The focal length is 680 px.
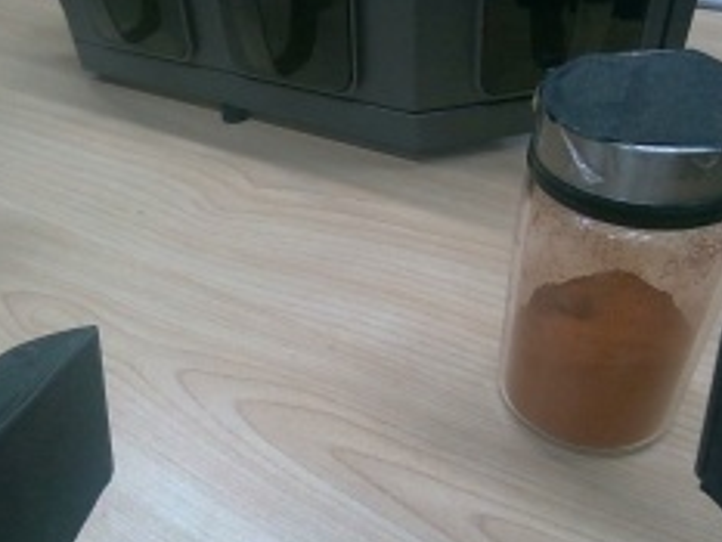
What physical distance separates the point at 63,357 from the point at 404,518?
154mm

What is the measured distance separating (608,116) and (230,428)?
15.9cm

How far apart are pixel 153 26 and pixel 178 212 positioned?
147mm

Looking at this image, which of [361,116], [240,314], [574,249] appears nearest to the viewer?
[574,249]

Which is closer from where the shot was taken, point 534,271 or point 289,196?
point 534,271

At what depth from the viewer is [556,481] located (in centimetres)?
21.7

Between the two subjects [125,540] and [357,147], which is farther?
[357,147]

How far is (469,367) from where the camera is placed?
0.259m

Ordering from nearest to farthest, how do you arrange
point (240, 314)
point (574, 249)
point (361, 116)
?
point (574, 249) → point (240, 314) → point (361, 116)

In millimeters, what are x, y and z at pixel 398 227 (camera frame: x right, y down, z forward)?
(18, -21, 334)

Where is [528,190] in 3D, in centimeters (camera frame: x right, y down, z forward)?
(4.7, -2.2, 19.3)

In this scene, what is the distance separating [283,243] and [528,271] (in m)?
0.154

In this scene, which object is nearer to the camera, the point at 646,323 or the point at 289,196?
the point at 646,323

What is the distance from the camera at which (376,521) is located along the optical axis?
20.8 cm

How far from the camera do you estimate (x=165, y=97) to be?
0.465 m

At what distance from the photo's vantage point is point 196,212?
349 mm

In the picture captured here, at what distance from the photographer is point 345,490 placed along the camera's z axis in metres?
0.217

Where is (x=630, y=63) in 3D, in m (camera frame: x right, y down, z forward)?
(0.075, -0.058, 0.194)

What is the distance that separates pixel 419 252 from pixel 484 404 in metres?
0.095

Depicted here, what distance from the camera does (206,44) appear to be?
16.31 inches

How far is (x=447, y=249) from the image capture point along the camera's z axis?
31.9cm

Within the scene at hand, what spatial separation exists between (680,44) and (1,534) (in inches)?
15.79

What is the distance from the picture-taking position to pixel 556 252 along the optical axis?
188 millimetres
